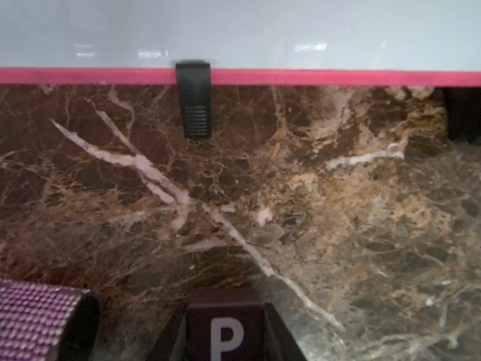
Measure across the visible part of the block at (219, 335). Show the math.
Actual size ≈ 2.8 cm
Endpoints: (187, 336), (263, 334)
Size in pixels = sqrt((263 - 187)^2 + (336 - 334)^2) = 76 px
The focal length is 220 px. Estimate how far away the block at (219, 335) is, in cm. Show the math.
Distance = focal length * actual size / size in pixels = 220 * 2.8 / 76 = 8.1 cm
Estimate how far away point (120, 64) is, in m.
0.085
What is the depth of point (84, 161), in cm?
10.8
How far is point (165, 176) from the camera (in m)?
0.109
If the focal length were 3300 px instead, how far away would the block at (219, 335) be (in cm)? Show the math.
Distance = focal length * actual size / size in pixels = 3300 * 2.8 / 76 = 121.6 cm
